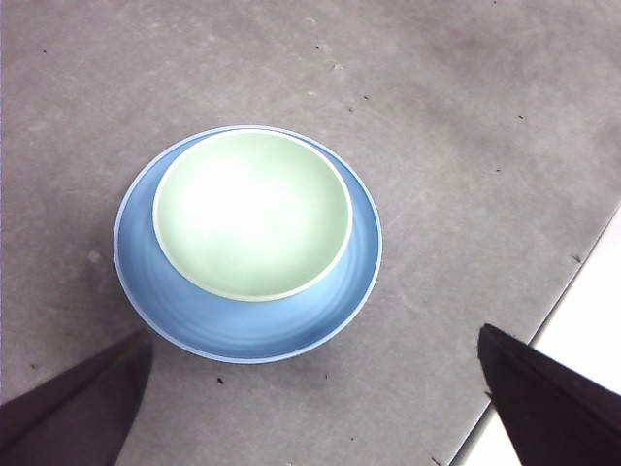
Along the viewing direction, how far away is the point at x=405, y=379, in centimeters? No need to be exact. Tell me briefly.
Looking through the camera, the point at x=405, y=379 is about 33 centimeters away.
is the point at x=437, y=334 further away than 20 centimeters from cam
yes
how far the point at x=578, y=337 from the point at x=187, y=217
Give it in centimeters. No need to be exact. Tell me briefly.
The distance from the point at x=578, y=337 to the point at x=187, y=217 is 33 centimeters.
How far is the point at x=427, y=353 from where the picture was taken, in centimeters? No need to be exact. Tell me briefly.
Along the camera's viewing axis, the point at x=427, y=353 is 34 centimeters out.
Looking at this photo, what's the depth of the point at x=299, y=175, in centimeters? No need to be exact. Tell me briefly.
Relative to the camera, the point at x=299, y=175 sits at a depth of 34 centimeters.
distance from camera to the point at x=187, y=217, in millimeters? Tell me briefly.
Relative to the camera, the point at x=187, y=217 sits at a depth of 318 millimeters.
